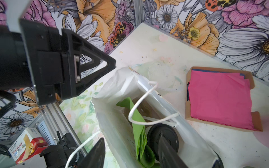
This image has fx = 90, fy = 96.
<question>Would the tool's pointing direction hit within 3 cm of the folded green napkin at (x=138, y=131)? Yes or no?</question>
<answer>no</answer>
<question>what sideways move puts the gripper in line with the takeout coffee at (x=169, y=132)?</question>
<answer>9.9 cm right</answer>
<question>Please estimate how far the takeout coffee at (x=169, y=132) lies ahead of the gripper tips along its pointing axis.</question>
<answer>11.0 cm</answer>
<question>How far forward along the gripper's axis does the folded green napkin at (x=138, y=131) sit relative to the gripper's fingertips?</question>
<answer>5.8 cm</answer>
